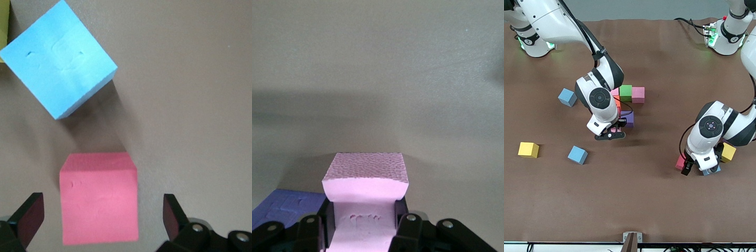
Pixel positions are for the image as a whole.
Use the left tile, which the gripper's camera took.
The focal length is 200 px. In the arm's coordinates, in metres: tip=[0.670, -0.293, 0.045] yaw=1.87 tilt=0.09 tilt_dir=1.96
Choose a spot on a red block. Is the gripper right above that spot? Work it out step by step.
Red block: pixel (99, 199)
Where the gripper would land: (103, 205)
Error right in the picture ≈ -0.004 m
Error up in the picture ≈ 0.008 m
Picture right, in the arm's axes = (cos(yaw), sin(yaw)) = (cos(1.87), sin(1.87)) = (-0.295, 0.956)
Picture up, in the arm's axes = (-sin(yaw), cos(yaw)) = (-0.956, -0.295)
Move = error right × picture right + error up × picture up = -0.004 × (-0.295, 0.956) + 0.008 × (-0.956, -0.295) = (-0.006, -0.006) m
Target = tip + move = (0.670, -0.293) + (-0.006, -0.006) = (0.664, -0.299) m
Distance to move = √((-0.006)² + (-0.006)²) = 0.008 m
Lined up (within 0.02 m)? 0.008 < 0.02, so yes
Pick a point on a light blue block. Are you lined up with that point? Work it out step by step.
Light blue block: pixel (57, 57)
Where the gripper would land: (103, 205)
Error right in the picture ≈ -0.030 m
Error up in the picture ≈ 0.114 m
Picture right, in the arm's axes = (cos(yaw), sin(yaw)) = (cos(1.87), sin(1.87)) = (-0.295, 0.956)
Picture up, in the arm's axes = (-sin(yaw), cos(yaw)) = (-0.956, -0.295)
Move = error right × picture right + error up × picture up = -0.030 × (-0.295, 0.956) + 0.114 × (-0.956, -0.295) = (-0.100, -0.062) m
Target = tip + move = (0.670, -0.293) + (-0.100, -0.062) = (0.570, -0.355) m
Distance to move = √((-0.100)² + (-0.062)²) = 0.118 m
Lined up (within 0.02 m)? 0.118 ≥ 0.02, so no
